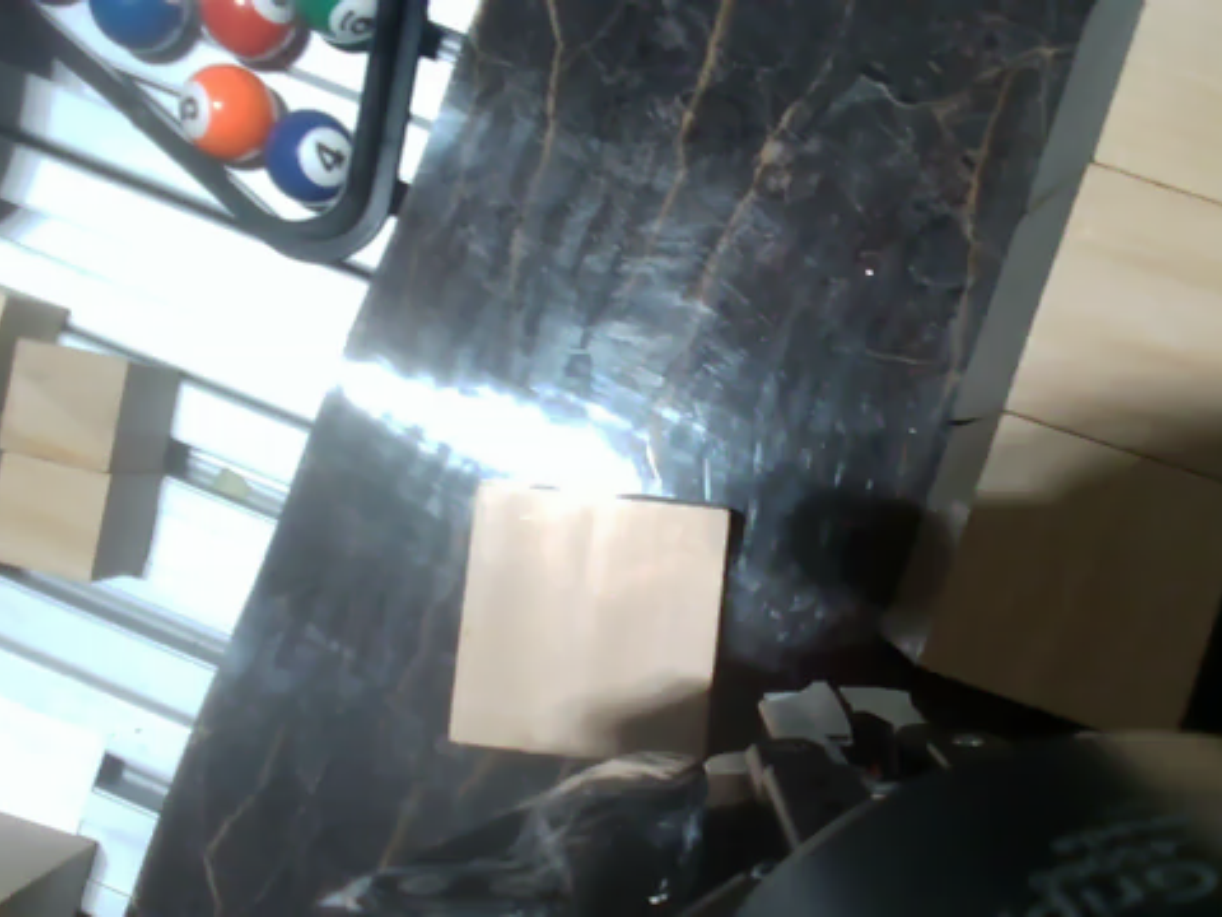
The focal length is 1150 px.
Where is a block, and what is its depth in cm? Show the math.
Position in the image: (596, 569)
Opposite edges: (574, 754), (604, 498)
Span in pixels = √((604 - 574)² + (754 - 498)²) = 258 px
True span ≈ 5.8 cm
Distance = focal length · true span / span in pixels = 1150 · 5.8 / 258 = 25.9 cm
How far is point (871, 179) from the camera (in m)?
0.32
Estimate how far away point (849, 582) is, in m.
0.32
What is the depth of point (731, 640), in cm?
31.8
